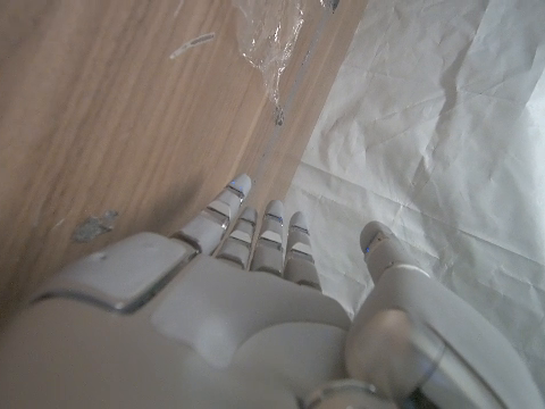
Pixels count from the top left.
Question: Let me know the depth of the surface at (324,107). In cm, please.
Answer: 60.9

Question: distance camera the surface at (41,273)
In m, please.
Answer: 0.119

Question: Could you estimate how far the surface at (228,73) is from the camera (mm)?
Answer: 191

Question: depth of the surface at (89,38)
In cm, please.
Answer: 10.1

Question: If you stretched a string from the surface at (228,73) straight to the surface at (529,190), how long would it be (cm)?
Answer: 57.1

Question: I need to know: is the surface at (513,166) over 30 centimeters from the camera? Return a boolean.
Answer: True

